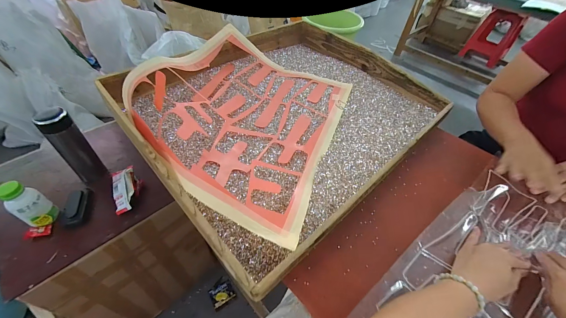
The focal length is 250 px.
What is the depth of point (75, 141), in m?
0.615
